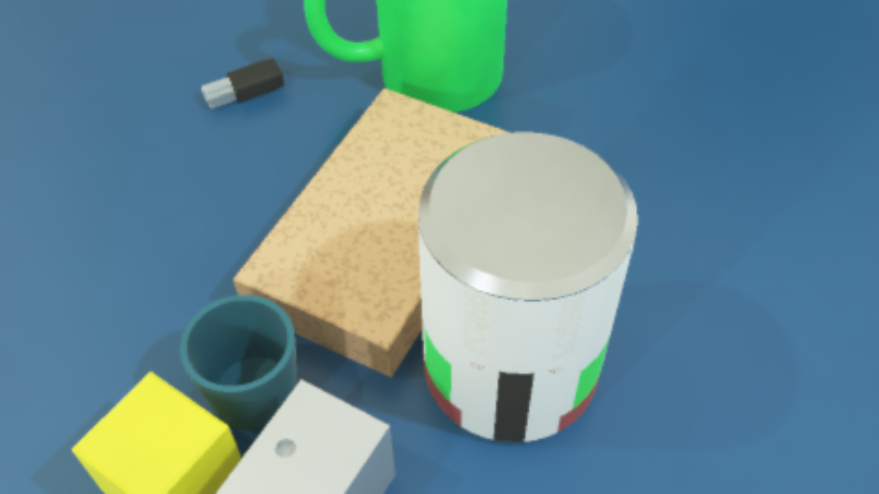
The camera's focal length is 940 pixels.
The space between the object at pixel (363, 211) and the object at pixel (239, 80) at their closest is 6.3 centimeters.
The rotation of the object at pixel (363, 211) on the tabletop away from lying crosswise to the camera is 62 degrees.
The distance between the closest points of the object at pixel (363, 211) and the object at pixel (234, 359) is 1.3 centimeters.
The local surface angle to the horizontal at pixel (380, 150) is 0 degrees.
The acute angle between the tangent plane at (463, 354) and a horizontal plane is 90 degrees.
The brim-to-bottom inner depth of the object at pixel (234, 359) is 3.8 centimeters.
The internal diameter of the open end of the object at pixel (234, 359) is 4.0 centimeters.
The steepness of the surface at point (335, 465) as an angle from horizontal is 0 degrees.
